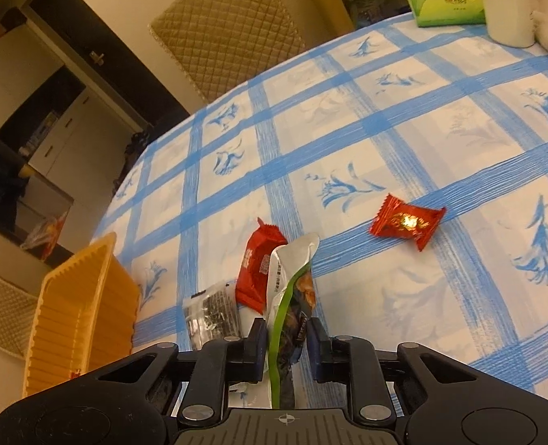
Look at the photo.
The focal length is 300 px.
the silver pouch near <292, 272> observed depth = 136 millimeters
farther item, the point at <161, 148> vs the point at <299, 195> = the point at <161, 148>
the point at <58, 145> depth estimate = 1889 millimeters
